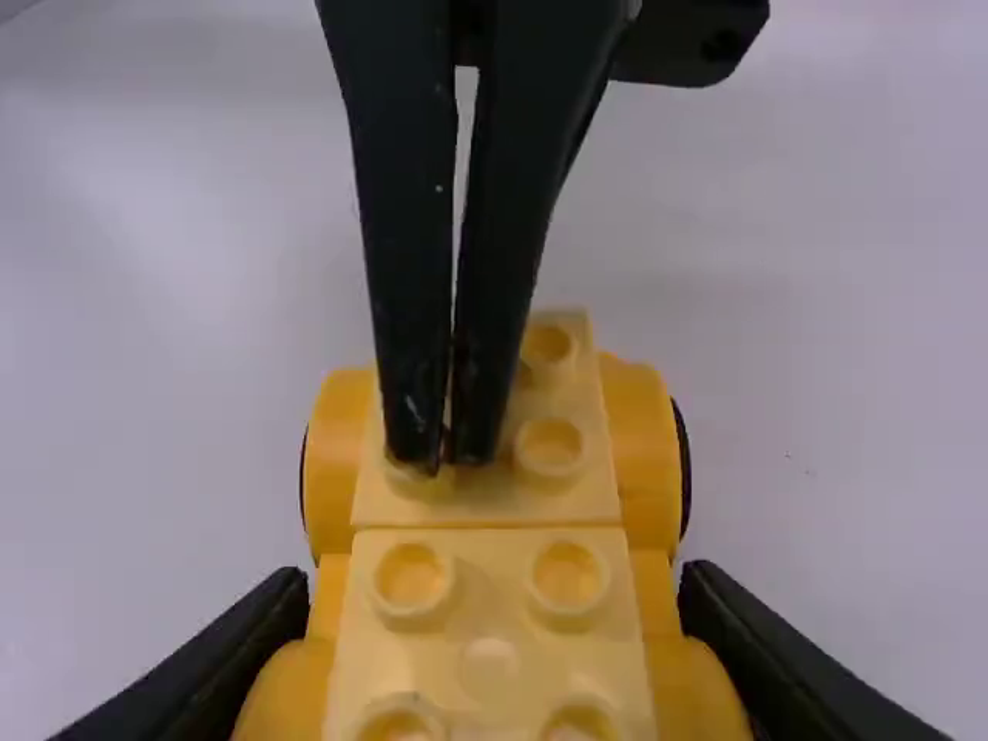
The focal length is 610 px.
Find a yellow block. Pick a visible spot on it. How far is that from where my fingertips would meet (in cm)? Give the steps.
Where the fingertips would meet: at (500, 599), depth ≈ 9.5 cm
Yellow block: at (502, 633), depth ≈ 6.2 cm
Forward = object depth − fingertip depth = 6.2 − 9.5 = -3.3 cm
Right of the fingertips ≈ 0.0 cm
Down from the fingertips ≈ -0.9 cm
Straight-line distance = √(forward² + right² + down²) = √((-3.3)² + 0.0² + (-0.9)²) = 3.4 cm
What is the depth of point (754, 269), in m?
0.16
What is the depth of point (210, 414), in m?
0.14
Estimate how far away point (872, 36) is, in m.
0.27
